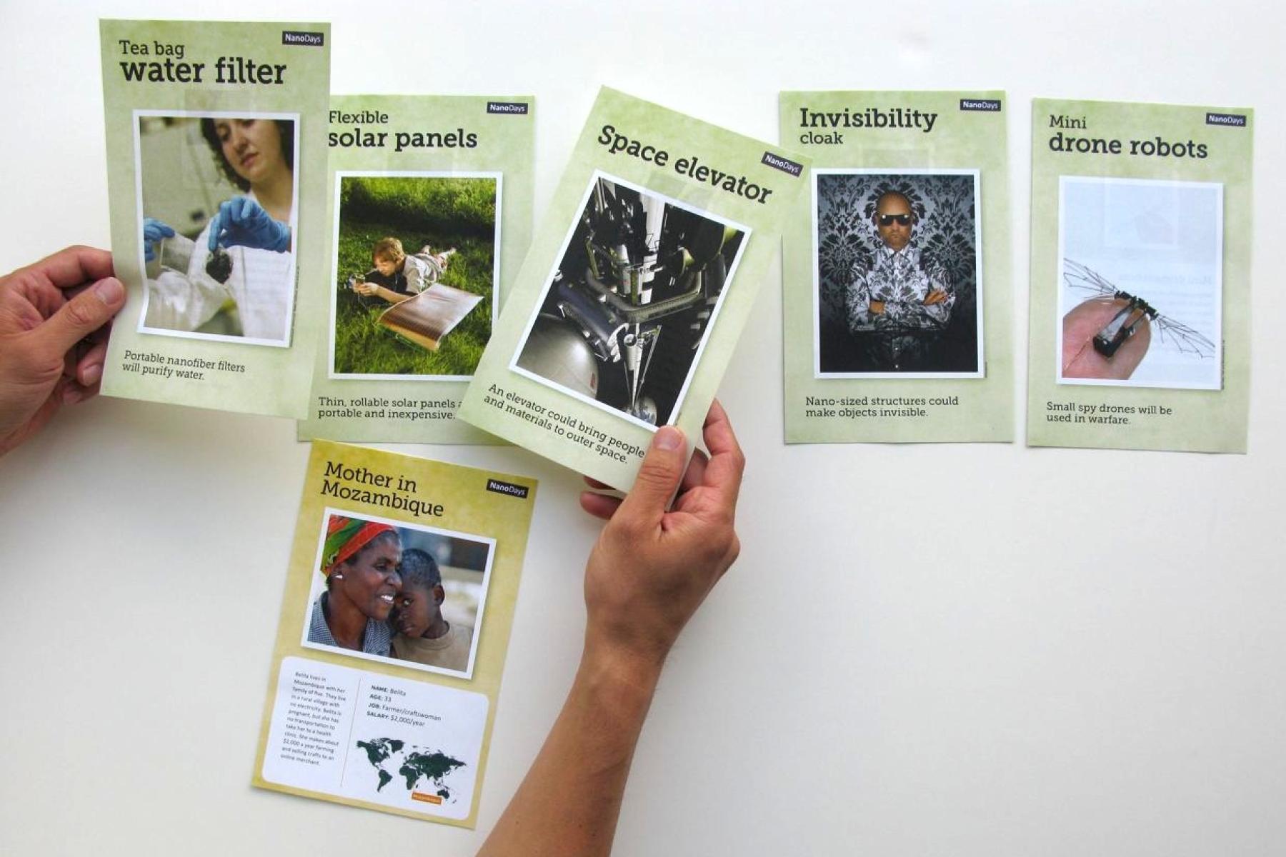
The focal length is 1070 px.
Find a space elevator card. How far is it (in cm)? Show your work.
Pixel: (633, 286)
Edge pixels: (544, 455), (718, 128)
Span in the image = √((718 − 544)² + (455 − 128)²) = 370 px
Actual span ≈ 20.7 cm
Depth = focal length × actual span / span in the image = 1070 × 20.7 / 370 = 59.9 cm
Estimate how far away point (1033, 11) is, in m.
0.639
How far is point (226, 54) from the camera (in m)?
0.568
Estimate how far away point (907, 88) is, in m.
0.632
